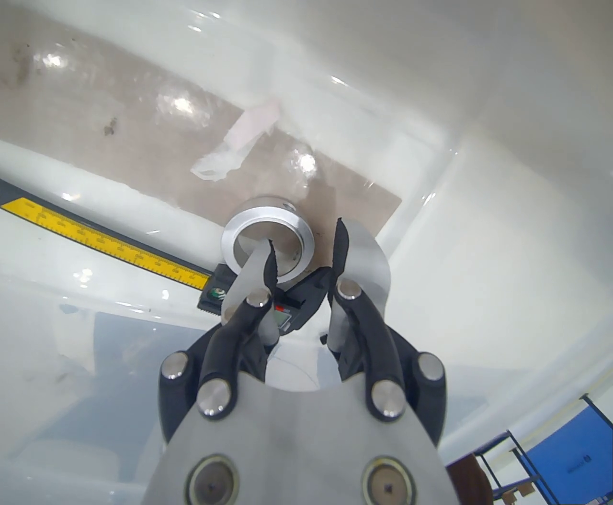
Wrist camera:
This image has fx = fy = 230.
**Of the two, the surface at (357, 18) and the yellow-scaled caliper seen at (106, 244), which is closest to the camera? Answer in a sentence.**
Of the surface at (357, 18) and the yellow-scaled caliper seen at (106, 244), the camera is closer to the surface at (357, 18).

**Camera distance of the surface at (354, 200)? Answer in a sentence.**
The camera is separated from the surface at (354, 200) by 13 centimeters.

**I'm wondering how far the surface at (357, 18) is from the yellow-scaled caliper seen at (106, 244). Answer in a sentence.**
The distance of the yellow-scaled caliper seen at (106, 244) from the surface at (357, 18) is about 16 centimeters.

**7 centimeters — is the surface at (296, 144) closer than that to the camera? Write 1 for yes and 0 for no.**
0

